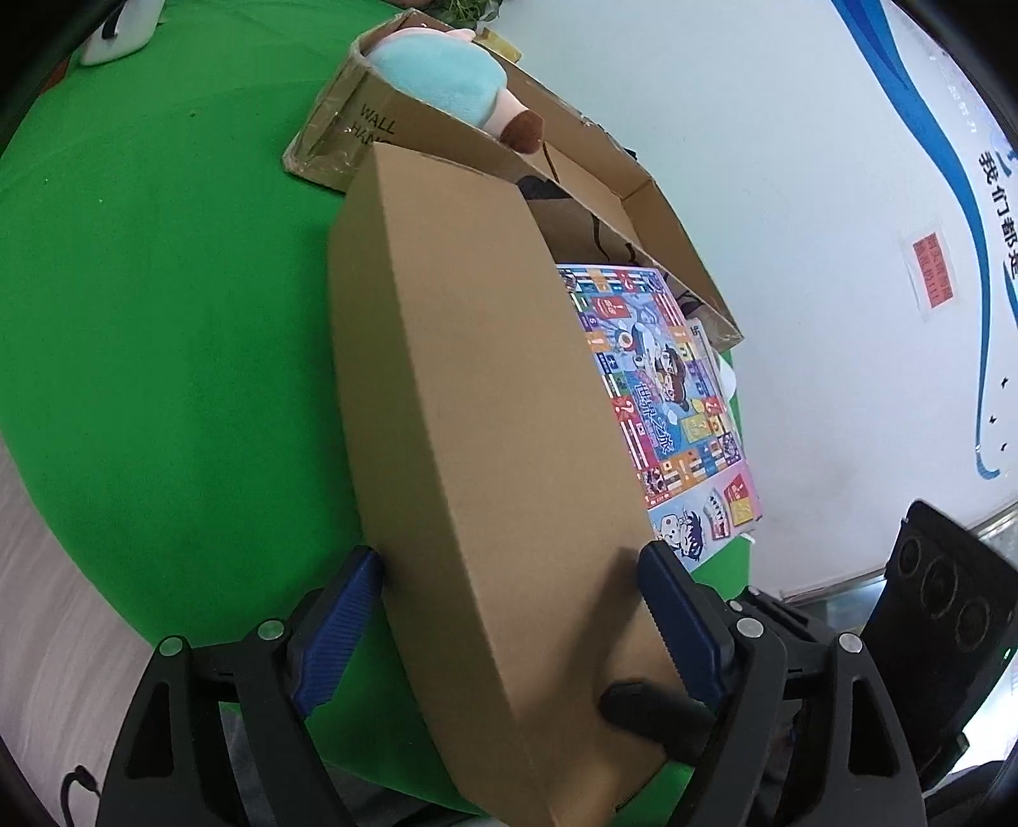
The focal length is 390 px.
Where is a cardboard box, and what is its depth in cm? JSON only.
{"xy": [500, 498], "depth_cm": 10.6}
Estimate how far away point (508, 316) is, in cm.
13.3
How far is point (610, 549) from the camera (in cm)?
12.0
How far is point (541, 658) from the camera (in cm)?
9.4
